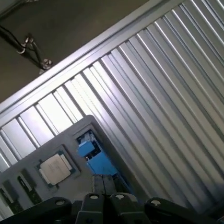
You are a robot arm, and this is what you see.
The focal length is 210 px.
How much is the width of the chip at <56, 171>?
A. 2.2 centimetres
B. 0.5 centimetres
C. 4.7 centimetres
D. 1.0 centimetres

C

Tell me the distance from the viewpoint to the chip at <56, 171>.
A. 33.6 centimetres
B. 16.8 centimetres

A

